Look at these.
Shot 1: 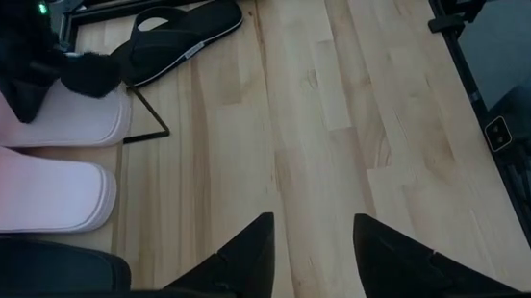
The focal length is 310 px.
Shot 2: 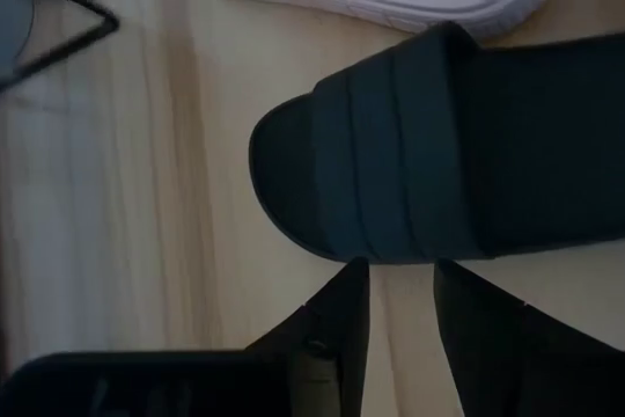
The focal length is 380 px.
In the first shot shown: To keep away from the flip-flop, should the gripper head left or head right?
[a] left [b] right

b

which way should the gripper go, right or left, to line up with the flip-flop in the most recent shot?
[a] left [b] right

b

